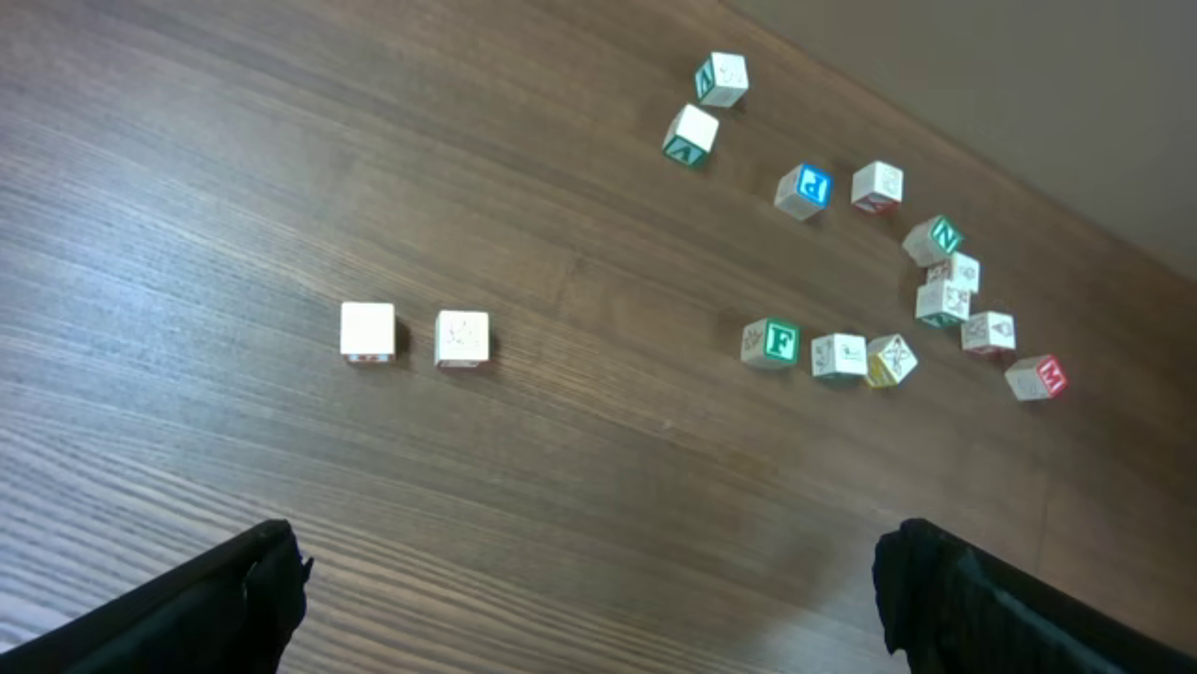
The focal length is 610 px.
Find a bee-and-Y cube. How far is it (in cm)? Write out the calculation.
Location: (879, 178)
Edges: (877, 161), (877, 214)
Apparent size = 214 − 161 = 53 px
Actual size ≈ 4.5 cm
Depth = focal length × actual size ÷ apparent size = 610 × 4.5 ÷ 53 = 51.8 cm
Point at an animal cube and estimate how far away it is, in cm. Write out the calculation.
Location: (771, 336)
Edges: (743, 343), (797, 343)
Apparent size = 797 − 743 = 54 px
Actual size ≈ 3.9 cm
Depth = focal length × actual size ÷ apparent size = 610 × 3.9 ÷ 54 = 44.1 cm
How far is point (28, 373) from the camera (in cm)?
32.0
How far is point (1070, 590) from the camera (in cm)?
53.5
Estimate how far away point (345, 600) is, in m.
0.35
